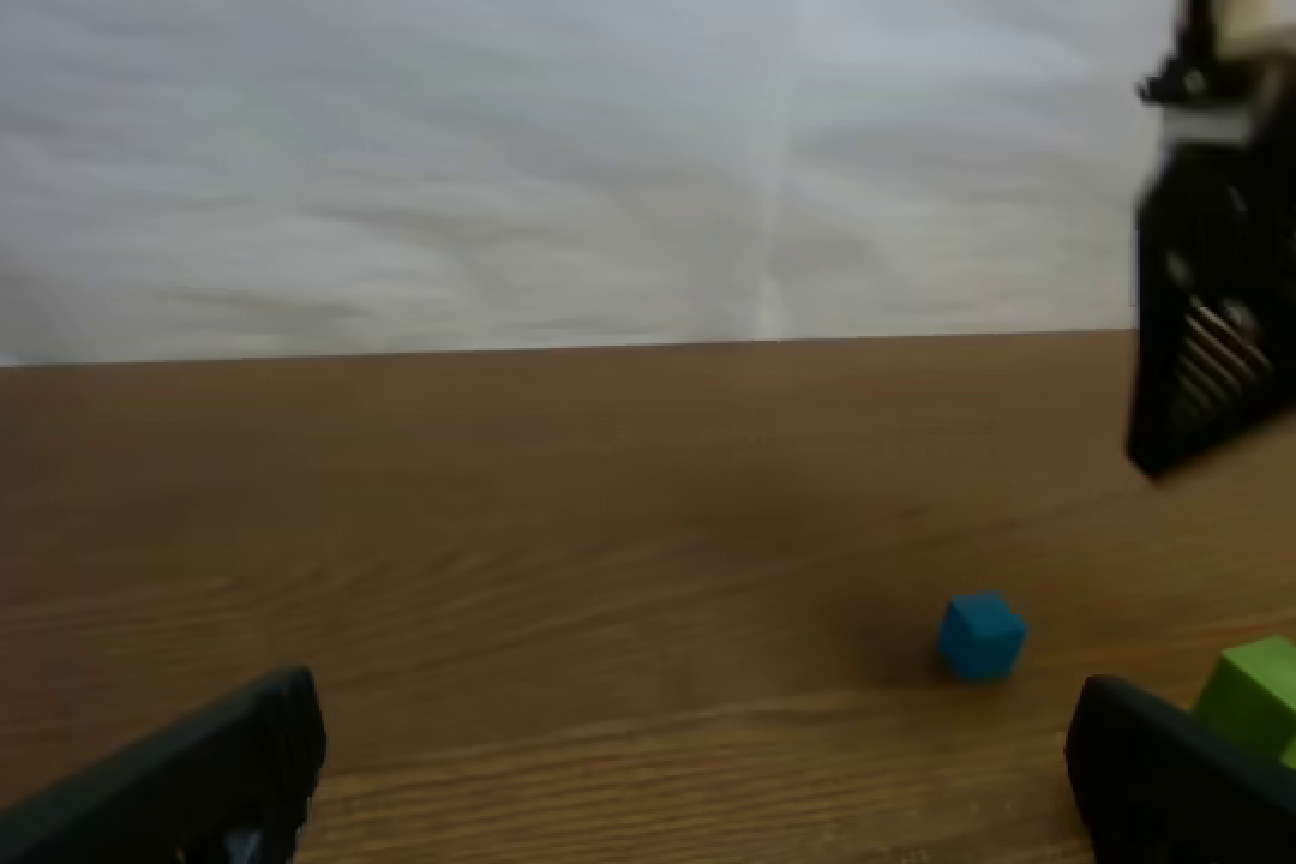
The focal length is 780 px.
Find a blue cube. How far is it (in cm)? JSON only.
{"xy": [982, 632], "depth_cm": 33.9}
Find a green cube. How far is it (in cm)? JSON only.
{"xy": [1275, 704], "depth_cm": 21.9}
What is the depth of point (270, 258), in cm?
54.9
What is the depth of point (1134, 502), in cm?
49.1
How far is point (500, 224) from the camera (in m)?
0.58
